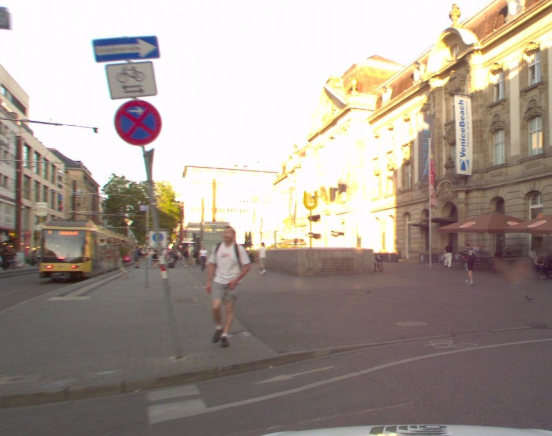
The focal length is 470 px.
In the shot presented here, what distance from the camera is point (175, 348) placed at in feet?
25.2

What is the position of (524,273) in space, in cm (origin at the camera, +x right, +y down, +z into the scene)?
(1237, 266, 2123)

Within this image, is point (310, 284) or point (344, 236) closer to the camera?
point (310, 284)

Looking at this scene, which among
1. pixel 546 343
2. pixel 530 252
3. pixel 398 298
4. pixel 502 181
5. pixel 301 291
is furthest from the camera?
pixel 502 181

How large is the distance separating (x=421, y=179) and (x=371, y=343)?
34.0 meters

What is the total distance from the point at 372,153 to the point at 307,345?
164ft

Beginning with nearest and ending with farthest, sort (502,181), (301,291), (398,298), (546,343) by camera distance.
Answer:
(546,343), (398,298), (301,291), (502,181)

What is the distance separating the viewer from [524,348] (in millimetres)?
6441

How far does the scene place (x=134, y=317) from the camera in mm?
11309

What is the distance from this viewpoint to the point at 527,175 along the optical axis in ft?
91.9

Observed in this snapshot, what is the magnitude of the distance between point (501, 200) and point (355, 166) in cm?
2448

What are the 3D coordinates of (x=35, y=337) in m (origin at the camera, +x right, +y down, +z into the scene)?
(-3.92, 2.06, 9.38)

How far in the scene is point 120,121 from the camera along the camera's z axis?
659cm

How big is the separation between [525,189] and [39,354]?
28931 mm

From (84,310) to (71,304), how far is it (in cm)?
124

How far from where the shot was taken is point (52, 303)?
1375 cm

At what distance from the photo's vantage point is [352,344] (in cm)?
745

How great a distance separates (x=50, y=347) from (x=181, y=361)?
2.82m

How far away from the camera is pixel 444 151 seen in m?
38.8

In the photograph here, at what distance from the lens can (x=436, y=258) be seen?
108 feet

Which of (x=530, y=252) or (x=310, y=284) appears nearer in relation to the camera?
(x=310, y=284)

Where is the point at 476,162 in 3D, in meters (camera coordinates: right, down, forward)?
(15.20, -4.32, 33.61)

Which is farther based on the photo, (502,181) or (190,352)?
(502,181)
